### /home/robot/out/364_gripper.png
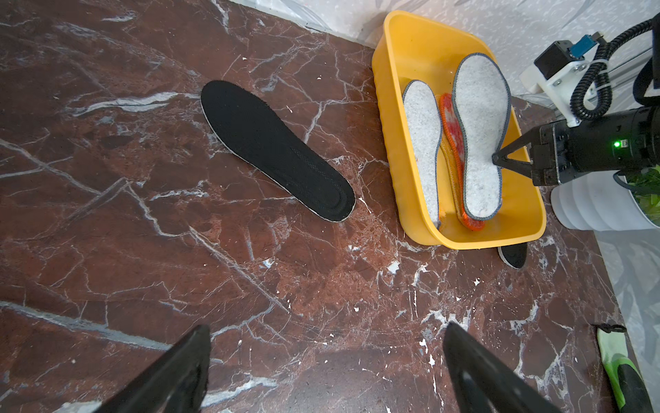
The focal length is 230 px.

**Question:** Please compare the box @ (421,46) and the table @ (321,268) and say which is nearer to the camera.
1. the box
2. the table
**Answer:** 2

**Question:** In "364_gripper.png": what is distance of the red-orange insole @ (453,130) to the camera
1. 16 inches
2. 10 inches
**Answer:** 1

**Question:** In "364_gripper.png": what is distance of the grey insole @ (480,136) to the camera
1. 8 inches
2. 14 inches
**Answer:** 2

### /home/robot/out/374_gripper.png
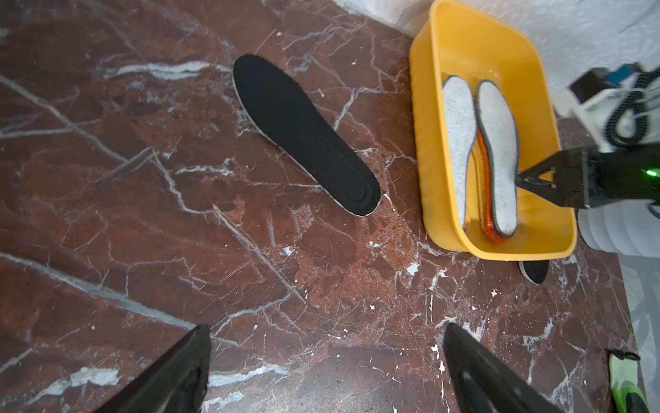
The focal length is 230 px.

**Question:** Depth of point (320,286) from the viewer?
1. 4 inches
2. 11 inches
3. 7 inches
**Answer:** 2

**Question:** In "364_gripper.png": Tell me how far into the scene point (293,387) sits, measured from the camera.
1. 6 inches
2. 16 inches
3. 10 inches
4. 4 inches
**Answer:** 3

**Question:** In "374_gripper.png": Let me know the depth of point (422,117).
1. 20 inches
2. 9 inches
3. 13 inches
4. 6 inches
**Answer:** 3

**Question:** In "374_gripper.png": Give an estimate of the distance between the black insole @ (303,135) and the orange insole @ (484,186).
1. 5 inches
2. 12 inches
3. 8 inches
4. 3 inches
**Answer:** 2

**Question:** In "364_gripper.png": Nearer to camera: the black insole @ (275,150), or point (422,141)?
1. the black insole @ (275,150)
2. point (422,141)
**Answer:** 1

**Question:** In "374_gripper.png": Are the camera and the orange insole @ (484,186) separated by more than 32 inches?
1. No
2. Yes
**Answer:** 1

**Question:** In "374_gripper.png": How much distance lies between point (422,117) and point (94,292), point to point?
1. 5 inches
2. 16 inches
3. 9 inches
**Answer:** 2

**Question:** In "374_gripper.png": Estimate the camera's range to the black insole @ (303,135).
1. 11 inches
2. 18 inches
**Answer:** 1

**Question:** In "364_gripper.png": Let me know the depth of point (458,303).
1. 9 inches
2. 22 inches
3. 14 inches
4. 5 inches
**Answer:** 3

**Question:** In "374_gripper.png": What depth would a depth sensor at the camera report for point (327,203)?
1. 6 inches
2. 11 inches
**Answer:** 2

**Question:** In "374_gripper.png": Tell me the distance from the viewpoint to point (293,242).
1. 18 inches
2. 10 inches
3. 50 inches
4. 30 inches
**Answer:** 2

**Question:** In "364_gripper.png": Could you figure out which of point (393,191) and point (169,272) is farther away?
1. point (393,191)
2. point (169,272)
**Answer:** 1

